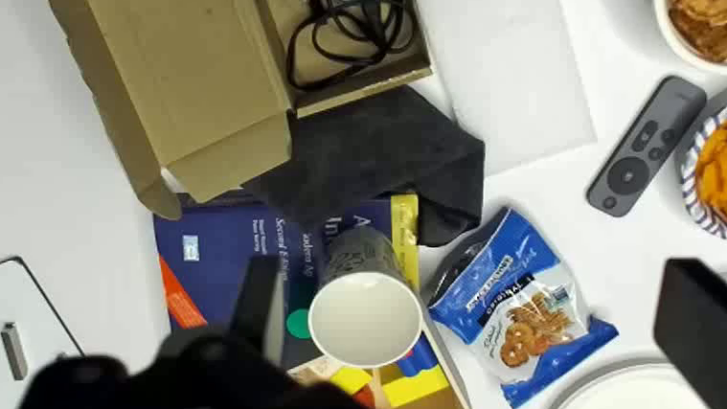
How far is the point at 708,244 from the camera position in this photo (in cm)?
69.9

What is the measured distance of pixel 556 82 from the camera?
63.0 centimetres

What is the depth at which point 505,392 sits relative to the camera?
0.72m

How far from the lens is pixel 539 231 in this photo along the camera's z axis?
0.68 metres

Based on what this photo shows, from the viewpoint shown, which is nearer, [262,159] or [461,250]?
[262,159]

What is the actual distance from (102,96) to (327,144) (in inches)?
7.53

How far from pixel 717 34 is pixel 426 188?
0.897ft

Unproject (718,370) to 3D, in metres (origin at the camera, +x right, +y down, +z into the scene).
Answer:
(0.067, 0.031, 0.137)

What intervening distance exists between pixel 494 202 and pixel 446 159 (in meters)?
0.08

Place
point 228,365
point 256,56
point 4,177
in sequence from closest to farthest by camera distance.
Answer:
point 228,365 → point 256,56 → point 4,177

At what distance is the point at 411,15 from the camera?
0.58m

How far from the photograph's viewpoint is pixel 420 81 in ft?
2.04

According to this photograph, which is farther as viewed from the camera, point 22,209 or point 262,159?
point 22,209

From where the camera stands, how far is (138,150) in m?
0.52

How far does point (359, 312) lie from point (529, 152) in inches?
8.55

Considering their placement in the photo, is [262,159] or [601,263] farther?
[601,263]

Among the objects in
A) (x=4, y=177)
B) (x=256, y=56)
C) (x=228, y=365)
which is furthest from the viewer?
(x=4, y=177)

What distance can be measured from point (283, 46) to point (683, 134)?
1.207 feet

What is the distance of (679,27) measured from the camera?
597mm

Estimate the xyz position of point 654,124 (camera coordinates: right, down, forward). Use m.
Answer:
(0.261, -0.072, 0.644)

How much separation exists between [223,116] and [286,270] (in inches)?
6.39

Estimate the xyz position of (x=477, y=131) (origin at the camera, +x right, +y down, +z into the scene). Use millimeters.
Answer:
(103, -66, 645)

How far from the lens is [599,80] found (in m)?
0.63
